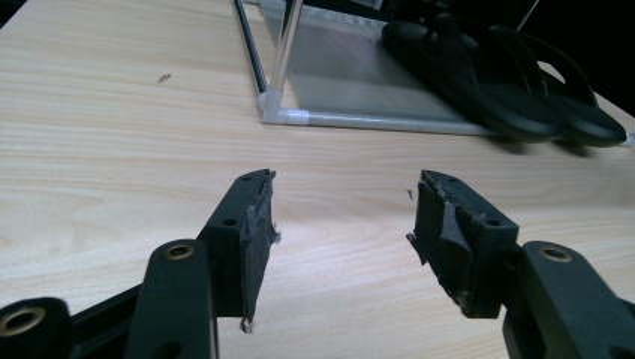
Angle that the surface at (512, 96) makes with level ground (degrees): 6
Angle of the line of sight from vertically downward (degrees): 48
